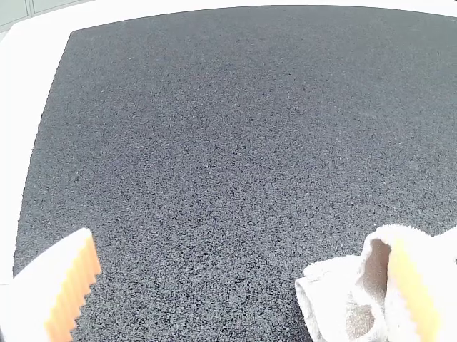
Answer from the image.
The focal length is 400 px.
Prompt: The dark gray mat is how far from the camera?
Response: 0.385 meters

